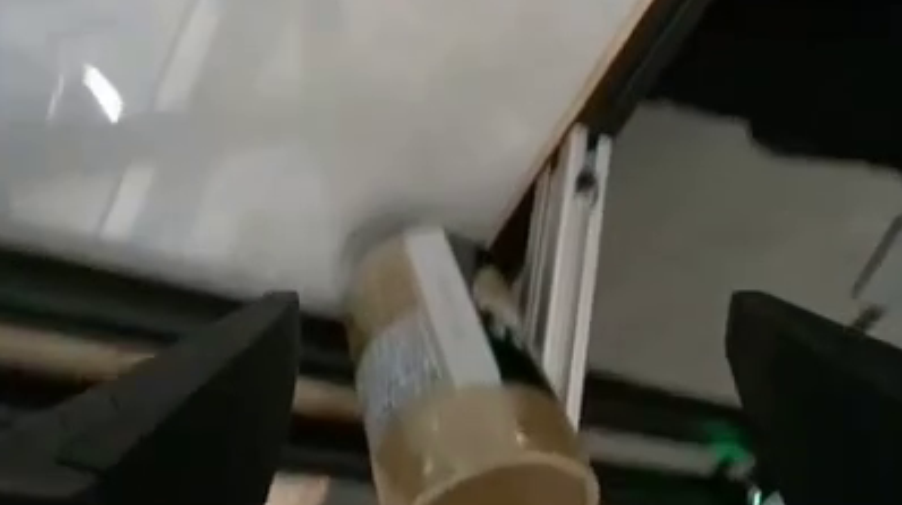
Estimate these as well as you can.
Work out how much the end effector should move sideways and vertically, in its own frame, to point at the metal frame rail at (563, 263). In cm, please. right 2.8 cm, then down 5.5 cm
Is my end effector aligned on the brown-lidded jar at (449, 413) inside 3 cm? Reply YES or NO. NO
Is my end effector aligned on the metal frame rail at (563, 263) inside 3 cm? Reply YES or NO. NO
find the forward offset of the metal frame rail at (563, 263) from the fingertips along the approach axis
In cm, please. 13.6 cm
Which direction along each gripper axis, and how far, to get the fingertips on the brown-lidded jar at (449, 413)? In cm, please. left 1.1 cm, then down 6.4 cm, then forward 6.5 cm
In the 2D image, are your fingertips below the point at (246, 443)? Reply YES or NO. NO
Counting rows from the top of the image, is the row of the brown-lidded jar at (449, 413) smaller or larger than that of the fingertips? larger
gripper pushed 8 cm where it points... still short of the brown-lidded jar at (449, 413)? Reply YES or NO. NO
